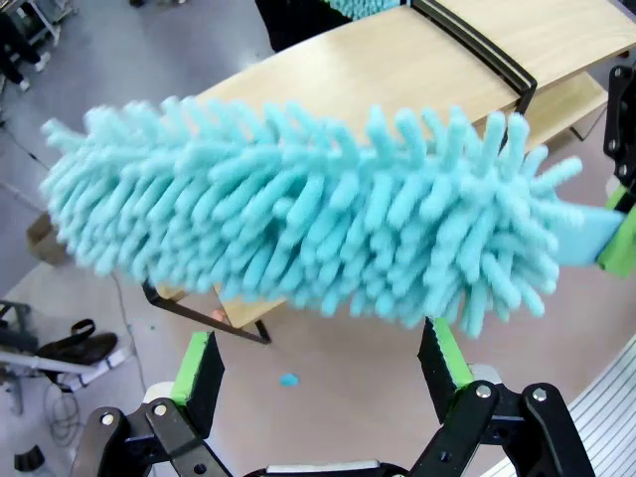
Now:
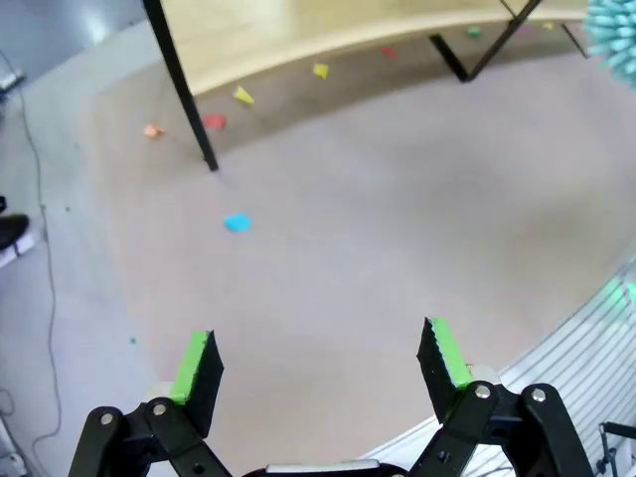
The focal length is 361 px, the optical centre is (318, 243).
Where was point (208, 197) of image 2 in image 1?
[265, 363]
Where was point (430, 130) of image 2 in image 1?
hidden
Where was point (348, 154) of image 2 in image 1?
[365, 319]
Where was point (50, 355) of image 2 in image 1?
hidden
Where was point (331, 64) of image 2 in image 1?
hidden
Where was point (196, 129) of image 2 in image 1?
[246, 337]
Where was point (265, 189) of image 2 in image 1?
[306, 354]
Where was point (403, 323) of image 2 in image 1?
[416, 440]
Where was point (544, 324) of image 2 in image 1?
hidden
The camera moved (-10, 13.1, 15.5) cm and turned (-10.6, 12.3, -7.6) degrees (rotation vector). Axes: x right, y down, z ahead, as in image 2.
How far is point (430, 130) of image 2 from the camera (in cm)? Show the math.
In image 1: hidden, so can't triangulate
Estimated depth ~ 47.7 cm
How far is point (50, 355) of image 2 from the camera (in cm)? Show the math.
In image 1: hidden, so can't triangulate
Estimated depth ~ 103.0 cm
